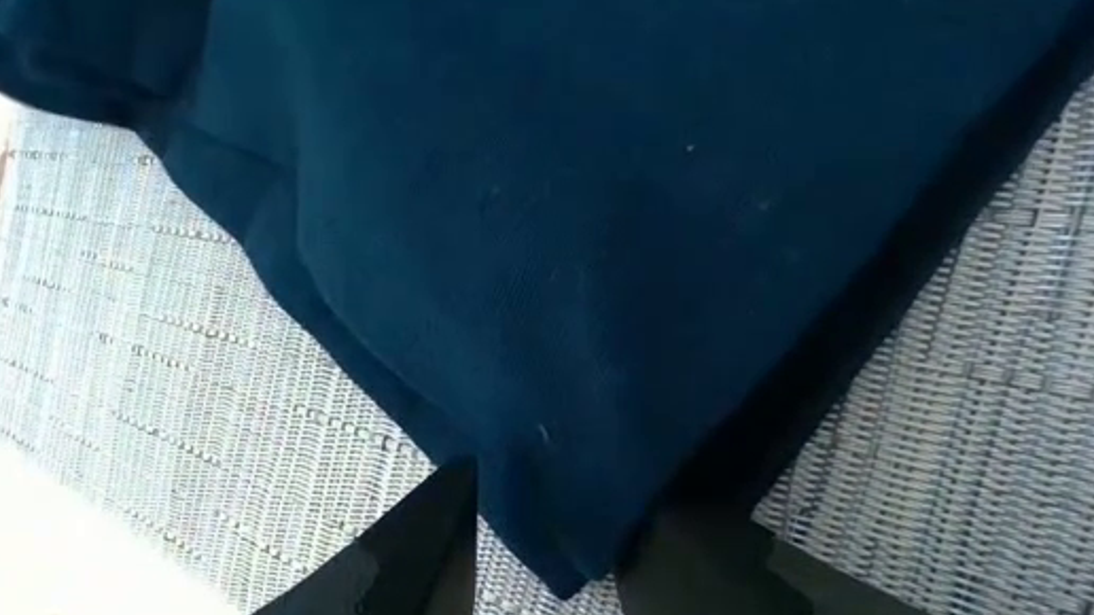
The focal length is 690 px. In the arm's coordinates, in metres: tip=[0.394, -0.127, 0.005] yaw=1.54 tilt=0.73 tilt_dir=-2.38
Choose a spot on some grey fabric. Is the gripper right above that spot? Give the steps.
Grey fabric: at (967, 486)
Spot straight below the gripper: (543, 484)
Gap right in the image: about 0.057 m
Gap up in the image: about 0.000 m
Image right, in the arm's axes = (cos(yaw), sin(yaw)) = (cos(1.54), sin(1.54)) = (0.031, 1.000)
Image up, in the arm's axes = (-sin(yaw), cos(yaw)) = (-1.000, 0.031)
Move = gap right * image right + gap up * image up = 0.057 * (0.031, 1.000) + 0.000 * (-1.000, 0.031) = (0.002, 0.057) m
New position = tip + move = (0.394, -0.127) + (0.002, 0.057) = (0.396, -0.070) m
Distance to move = sqrt(0.002^2 + 0.057^2) = 0.057 m
Lined up (within 0.02 m)? 0.057 >= 0.02, so no
